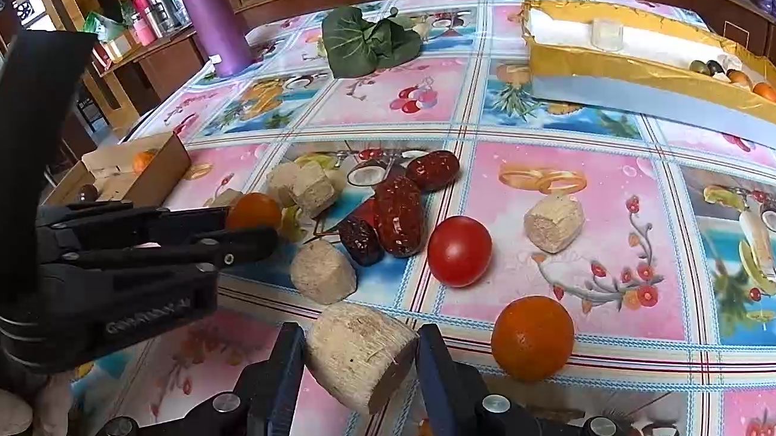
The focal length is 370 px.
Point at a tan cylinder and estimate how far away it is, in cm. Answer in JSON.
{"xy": [362, 356], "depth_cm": 10.2}
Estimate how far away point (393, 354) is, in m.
0.10
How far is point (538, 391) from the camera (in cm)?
12.4
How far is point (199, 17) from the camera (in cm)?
41.7
